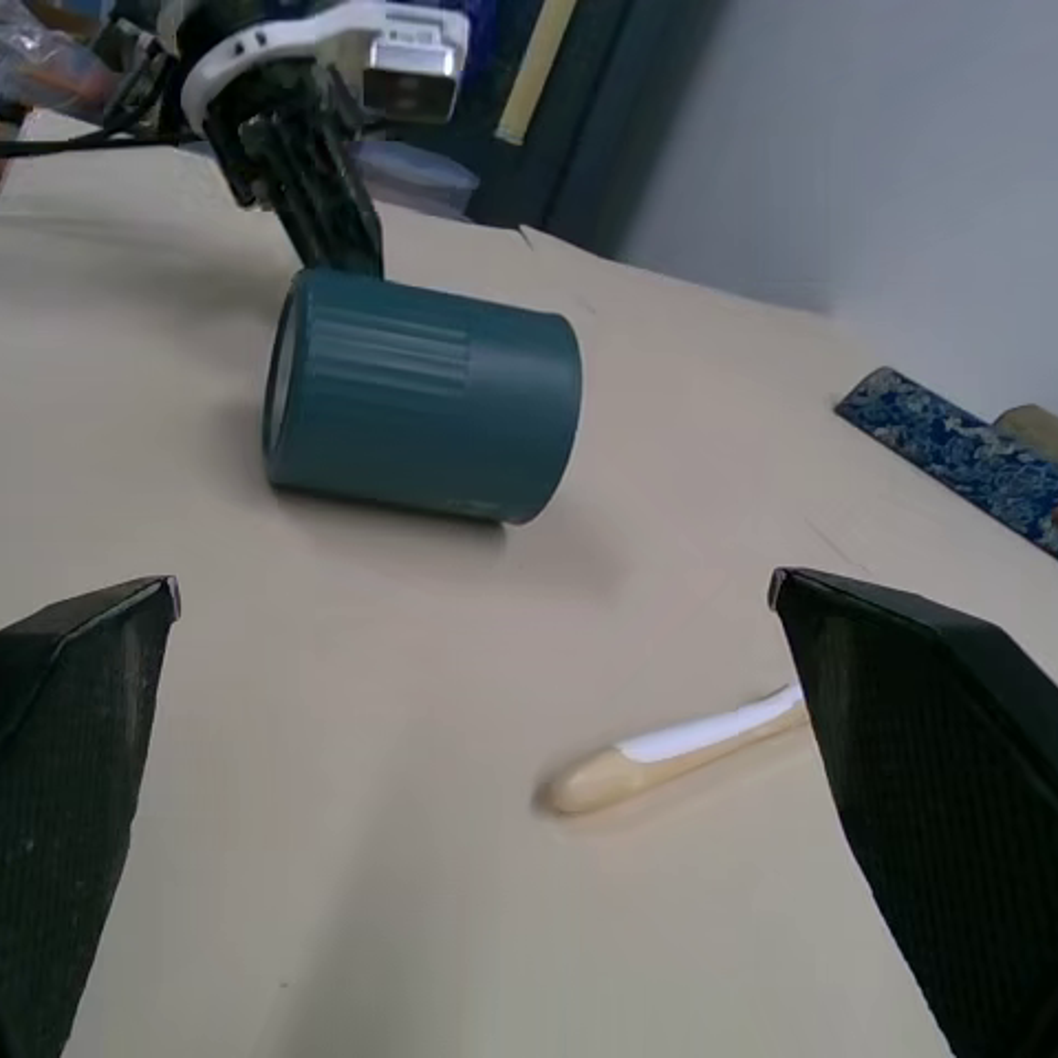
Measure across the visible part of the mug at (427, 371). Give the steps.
Actual size ≈ 7.6 cm
Edge pixels: (405, 510), (441, 293)
Apparent size = √((441 - 405)² + (510 - 293)²) = 220 px
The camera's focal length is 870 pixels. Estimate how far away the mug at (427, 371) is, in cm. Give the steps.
Depth = focal length · actual size / apparent size = 870 · 7.6 / 220 = 30.1 cm
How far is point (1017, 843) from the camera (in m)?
0.062
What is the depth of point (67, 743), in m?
0.072
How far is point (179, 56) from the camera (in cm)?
35.2
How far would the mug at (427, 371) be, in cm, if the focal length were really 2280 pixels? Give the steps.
Depth = focal length · actual size / apparent size = 2280 · 7.6 / 220 = 78.8 cm
